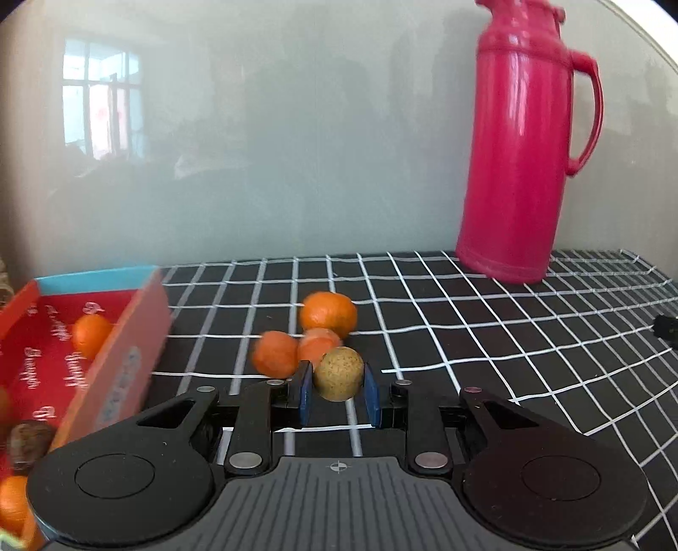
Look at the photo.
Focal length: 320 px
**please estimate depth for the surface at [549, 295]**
Approximately 32.2 cm

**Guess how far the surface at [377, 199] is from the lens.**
Approximately 40.9 cm

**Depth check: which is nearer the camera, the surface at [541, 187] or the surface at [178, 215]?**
The surface at [541, 187]

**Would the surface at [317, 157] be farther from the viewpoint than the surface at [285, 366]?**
Yes

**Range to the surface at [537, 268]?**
Approximately 34.3 cm

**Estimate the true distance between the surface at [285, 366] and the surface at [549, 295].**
Approximately 31.7 cm

